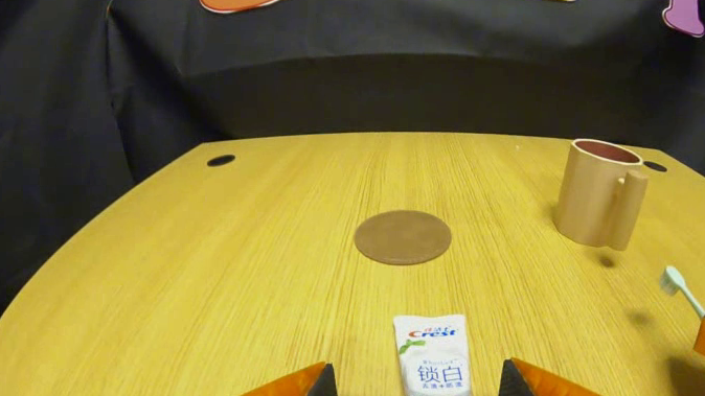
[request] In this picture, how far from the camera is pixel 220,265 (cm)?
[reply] From the lens, pixel 220,265 is about 29.0 cm away.
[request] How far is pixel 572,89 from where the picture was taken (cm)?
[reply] The distance between the lens and pixel 572,89 is 52.6 cm.
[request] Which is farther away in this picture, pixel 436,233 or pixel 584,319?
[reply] Depth comparison of pixel 436,233 and pixel 584,319: the farther is pixel 436,233.
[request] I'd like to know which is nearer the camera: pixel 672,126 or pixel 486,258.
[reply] Of pixel 486,258 and pixel 672,126, the one nearer the lens is pixel 486,258.
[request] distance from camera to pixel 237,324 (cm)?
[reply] The camera depth at pixel 237,324 is 21.9 cm.
